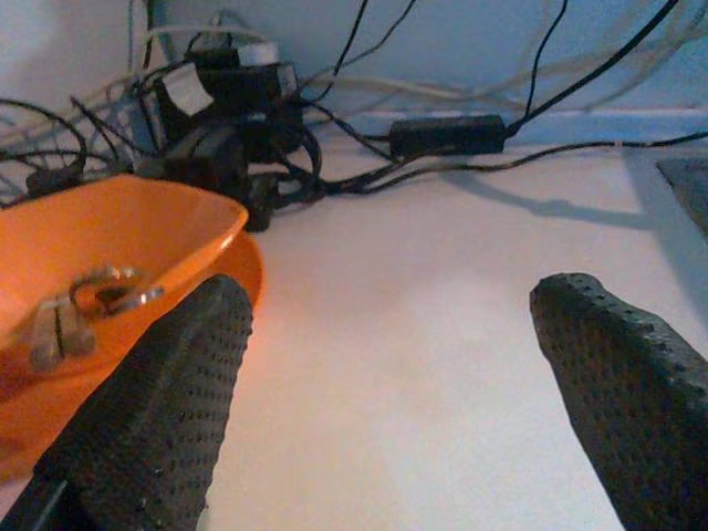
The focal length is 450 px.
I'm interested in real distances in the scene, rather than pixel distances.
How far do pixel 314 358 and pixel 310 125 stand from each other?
1.422 ft

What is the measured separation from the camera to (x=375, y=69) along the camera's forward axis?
0.552 m

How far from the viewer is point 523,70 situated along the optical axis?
1.625 ft

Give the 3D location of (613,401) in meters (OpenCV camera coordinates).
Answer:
(0.041, 0.022, 0.072)

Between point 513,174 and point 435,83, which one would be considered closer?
point 513,174

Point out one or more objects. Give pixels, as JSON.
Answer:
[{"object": "orange bowl", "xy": [105, 238]}]

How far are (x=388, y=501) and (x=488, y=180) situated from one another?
1.127 ft

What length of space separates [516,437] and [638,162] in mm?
391

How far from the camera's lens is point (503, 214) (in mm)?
381

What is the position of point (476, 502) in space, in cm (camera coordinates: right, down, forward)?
(4.5, 9.1, 16.9)

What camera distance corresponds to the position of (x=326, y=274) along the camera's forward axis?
0.318 meters

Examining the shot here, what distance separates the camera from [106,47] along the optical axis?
1.828 ft

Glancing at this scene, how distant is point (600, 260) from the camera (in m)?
0.307

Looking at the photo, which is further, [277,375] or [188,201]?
[188,201]

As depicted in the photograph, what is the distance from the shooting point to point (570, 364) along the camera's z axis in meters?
0.085

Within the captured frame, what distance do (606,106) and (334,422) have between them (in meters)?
0.481

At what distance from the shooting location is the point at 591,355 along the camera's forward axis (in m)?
0.078
